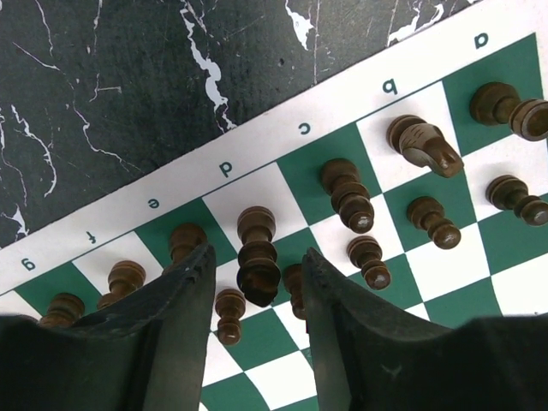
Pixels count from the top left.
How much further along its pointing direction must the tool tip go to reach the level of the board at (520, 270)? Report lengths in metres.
0.017 metres.
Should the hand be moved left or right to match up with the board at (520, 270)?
Right.
